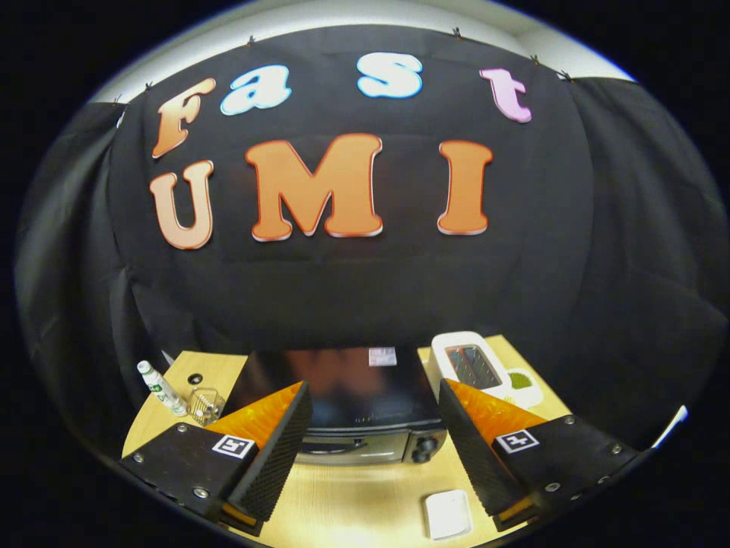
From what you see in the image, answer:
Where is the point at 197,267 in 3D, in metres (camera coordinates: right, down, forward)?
(-0.545, -0.030, 0.680)

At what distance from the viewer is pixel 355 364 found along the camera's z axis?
1.249ft

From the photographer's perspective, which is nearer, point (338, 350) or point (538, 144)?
point (338, 350)

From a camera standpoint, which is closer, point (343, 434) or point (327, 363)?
point (343, 434)

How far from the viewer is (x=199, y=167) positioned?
55.8 centimetres

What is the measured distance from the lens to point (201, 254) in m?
0.66

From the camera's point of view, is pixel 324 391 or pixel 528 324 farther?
pixel 528 324

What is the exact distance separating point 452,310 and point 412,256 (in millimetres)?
237

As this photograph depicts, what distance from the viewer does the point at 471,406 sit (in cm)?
10.0

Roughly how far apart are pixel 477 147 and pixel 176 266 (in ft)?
3.39

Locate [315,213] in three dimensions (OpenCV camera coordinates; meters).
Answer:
(-0.128, -0.179, 0.618)

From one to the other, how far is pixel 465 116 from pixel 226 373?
108.3 cm

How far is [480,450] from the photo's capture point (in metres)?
0.06

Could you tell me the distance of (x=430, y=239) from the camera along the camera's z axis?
0.65 meters

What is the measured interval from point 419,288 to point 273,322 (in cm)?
46.4

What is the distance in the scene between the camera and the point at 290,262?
26.33 inches

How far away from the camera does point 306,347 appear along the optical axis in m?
0.77

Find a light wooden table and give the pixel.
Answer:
(340, 502)
